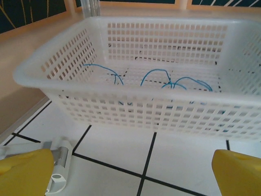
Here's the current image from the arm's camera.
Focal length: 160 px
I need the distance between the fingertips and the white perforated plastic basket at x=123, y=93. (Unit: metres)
0.070 metres.
